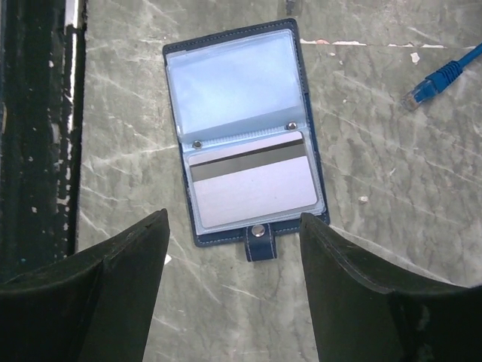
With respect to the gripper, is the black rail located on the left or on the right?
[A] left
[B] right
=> [A]
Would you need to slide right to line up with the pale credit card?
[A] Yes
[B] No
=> [A]
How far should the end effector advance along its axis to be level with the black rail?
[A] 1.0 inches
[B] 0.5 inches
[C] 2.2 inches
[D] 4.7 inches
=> [D]
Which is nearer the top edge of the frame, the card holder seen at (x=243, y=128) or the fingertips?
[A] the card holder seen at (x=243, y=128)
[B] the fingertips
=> [A]
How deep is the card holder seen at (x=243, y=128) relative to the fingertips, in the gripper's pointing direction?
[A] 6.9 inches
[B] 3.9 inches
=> [B]
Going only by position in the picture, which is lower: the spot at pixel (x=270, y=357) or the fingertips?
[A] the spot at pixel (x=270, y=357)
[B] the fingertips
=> [A]
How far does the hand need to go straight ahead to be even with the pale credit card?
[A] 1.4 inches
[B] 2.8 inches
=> [B]
